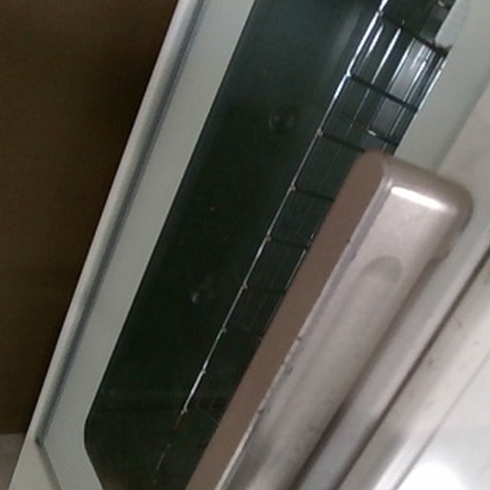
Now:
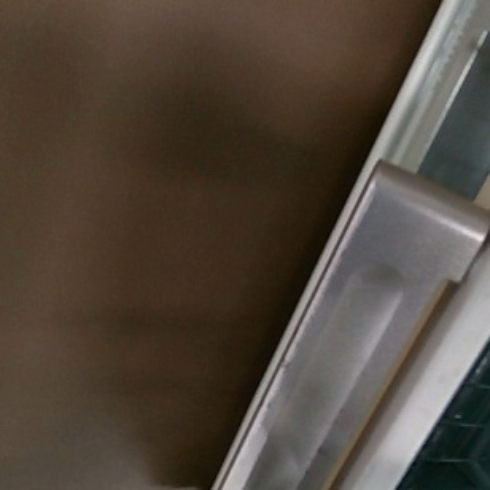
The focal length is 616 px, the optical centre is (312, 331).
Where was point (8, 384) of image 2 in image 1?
out of view
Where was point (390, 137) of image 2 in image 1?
[184, 25]
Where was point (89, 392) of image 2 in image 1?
out of view
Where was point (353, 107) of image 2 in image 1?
out of view
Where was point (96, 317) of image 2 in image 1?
out of view
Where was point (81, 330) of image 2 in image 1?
out of view
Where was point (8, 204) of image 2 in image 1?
out of view
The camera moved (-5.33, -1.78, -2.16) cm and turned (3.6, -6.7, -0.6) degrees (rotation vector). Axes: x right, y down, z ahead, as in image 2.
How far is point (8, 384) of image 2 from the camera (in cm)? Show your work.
In image 1: out of view, so can't triangulate
Depth by eye: about 27.9 cm
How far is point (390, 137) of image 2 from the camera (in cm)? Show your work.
In image 1: (184, 25)
Lens distortion: small
Corrected for the turn = (184, 25) rotated by (-3.6, 6.7, 0.6) degrees = (263, 76)
Disparity in x = 263 - 390 = -127 px
Pixels from centre = 263 - 312 = -49 px
Depth = (focal length * move right - pixels from centre * move ahead) / disparity = (616 * (-5.33) - (-49) * (-2.16)) / (-127) = (-3283.28 - 105.84) / (-127) = -3389.12 / (-127) = 26.7 cm
